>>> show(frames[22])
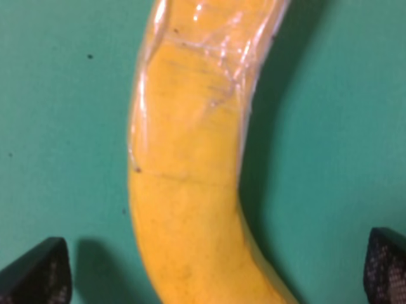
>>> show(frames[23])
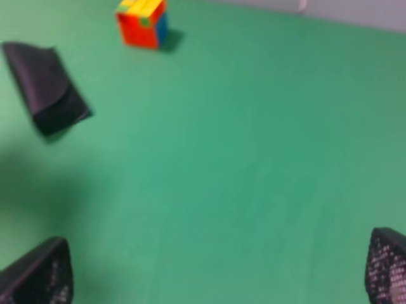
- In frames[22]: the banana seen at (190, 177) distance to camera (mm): 99
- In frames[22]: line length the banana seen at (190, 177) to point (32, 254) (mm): 44
